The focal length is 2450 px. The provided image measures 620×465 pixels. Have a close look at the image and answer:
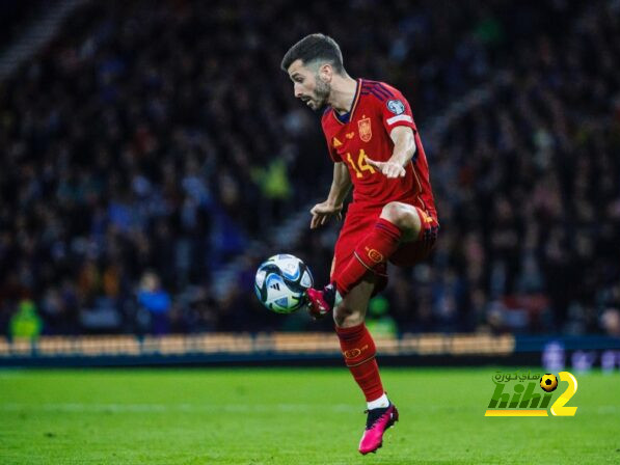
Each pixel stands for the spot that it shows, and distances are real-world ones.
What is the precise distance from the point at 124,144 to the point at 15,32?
14.3 meters

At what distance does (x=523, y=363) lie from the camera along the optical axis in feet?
118

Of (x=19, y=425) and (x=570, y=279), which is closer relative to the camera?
(x=19, y=425)

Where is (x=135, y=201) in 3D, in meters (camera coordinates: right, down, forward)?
(-3.06, -0.54, 42.94)

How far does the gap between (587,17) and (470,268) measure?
12768 mm

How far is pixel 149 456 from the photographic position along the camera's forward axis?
52.6 ft

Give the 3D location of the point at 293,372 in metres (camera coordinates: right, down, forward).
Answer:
(-0.25, 2.13, 37.28)

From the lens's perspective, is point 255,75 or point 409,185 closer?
point 409,185

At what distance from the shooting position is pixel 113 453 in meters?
16.4

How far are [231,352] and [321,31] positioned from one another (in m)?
11.9

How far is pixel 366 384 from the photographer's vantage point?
1575 centimetres

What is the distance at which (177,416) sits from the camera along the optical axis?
22644 mm

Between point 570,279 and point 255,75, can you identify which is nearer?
point 570,279

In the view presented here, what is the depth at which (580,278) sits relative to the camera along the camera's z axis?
122 feet

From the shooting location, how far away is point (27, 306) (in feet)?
126

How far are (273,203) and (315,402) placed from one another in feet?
58.5

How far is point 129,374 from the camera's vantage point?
120 ft

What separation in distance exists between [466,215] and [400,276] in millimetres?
1777

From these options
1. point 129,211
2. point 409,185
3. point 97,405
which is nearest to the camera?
point 409,185

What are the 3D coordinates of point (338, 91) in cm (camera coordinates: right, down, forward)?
(18, -90, 1565)

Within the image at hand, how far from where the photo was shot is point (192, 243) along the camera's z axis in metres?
41.3

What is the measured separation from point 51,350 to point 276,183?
7.29 meters

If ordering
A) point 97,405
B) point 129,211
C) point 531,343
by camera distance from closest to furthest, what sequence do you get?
point 97,405 → point 531,343 → point 129,211
